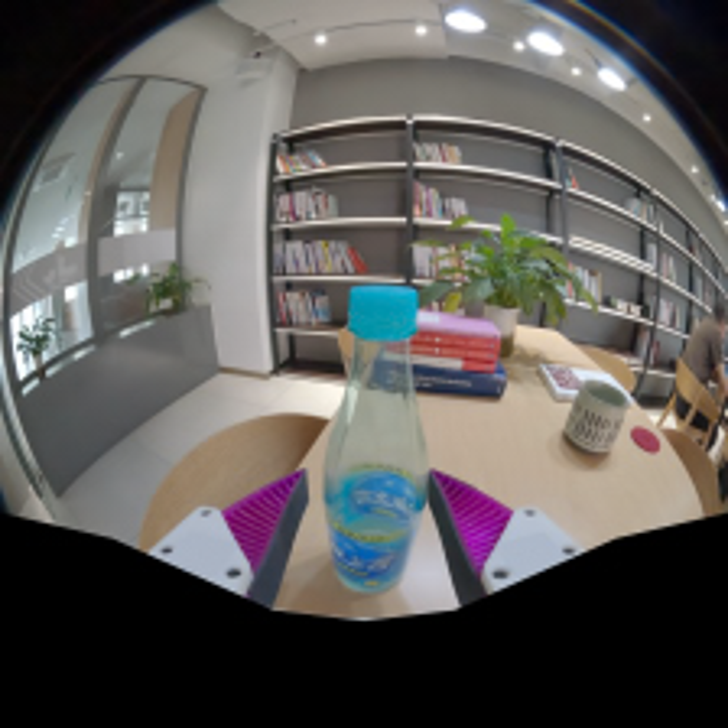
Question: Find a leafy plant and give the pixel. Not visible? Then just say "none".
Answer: (511, 268)

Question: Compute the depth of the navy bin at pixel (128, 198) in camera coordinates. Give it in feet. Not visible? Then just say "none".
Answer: none

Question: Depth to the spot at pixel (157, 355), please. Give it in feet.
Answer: 5.6

